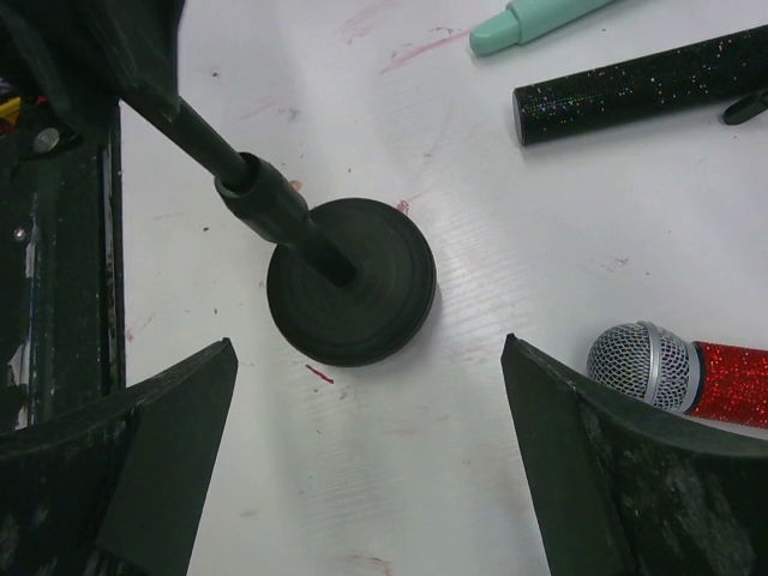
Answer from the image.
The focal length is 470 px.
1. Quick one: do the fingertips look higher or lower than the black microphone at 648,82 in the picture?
Lower.
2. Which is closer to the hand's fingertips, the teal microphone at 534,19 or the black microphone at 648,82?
The black microphone.
